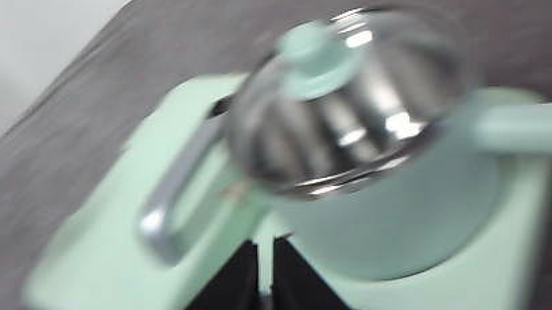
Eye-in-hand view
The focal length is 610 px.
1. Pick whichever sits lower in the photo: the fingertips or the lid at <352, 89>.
The fingertips.
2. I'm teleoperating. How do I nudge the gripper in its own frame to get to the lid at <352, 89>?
Right by 2.0 in / down by 1.5 in / forward by 8.7 in.
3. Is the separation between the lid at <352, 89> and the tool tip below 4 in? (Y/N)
N.
